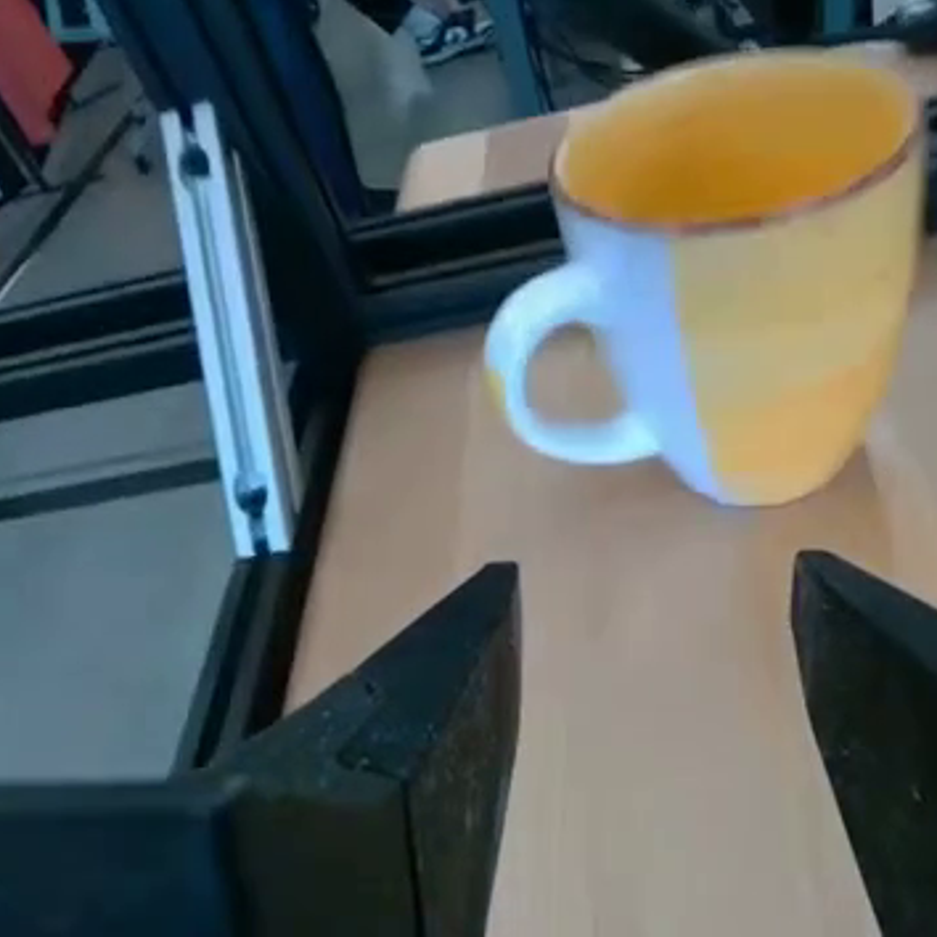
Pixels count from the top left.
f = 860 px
(1) Set the gripper width for the mug at (737,173): how wide is it?
Solution: 9.0cm
(2) In this picture, how far from the camera is the white handle?
Solution: 20.6cm
(3) What's the range from the camera to the mug at (737,173)?
Solution: 23.5cm
(4) Using depth, how far is the mug at (737,173) from the white handle at (554,303)?
Solution: 7.1cm
